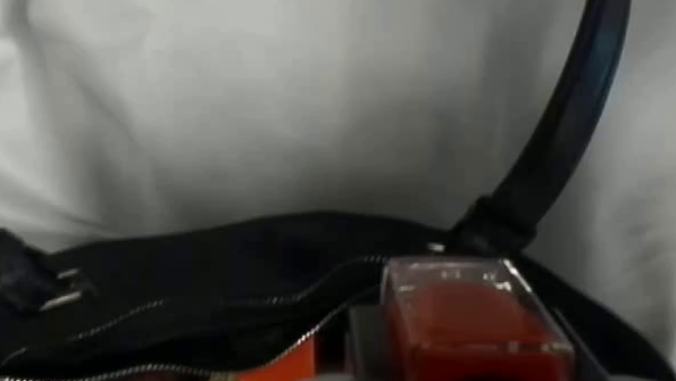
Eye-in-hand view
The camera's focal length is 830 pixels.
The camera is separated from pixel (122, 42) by 32 centimetres.
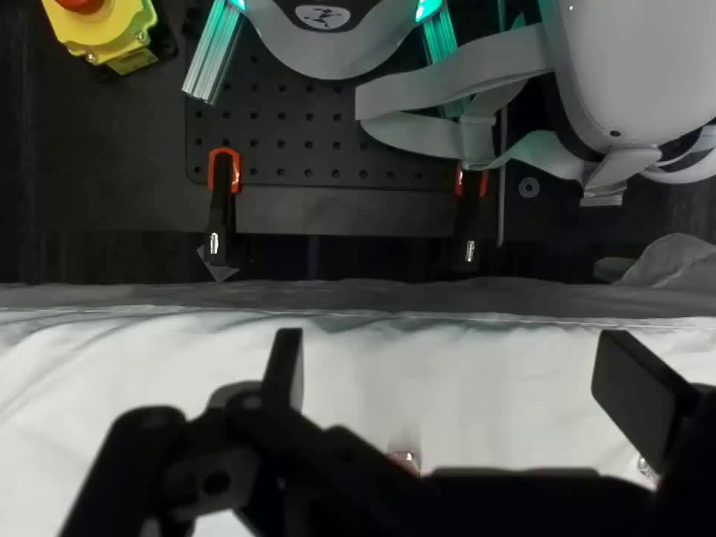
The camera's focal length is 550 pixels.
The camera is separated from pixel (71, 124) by 52 centimetres.
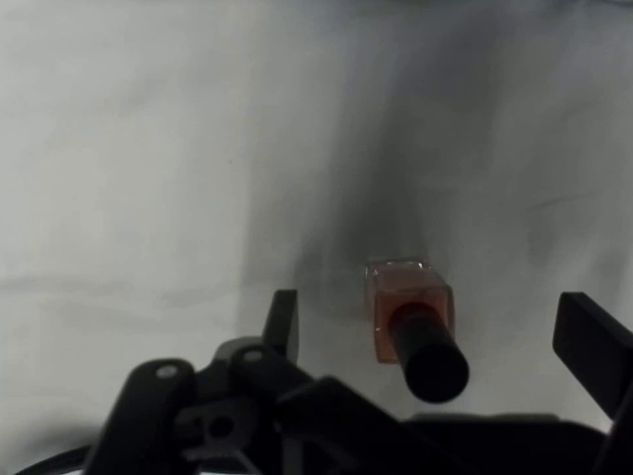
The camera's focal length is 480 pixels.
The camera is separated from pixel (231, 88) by 20 centimetres.
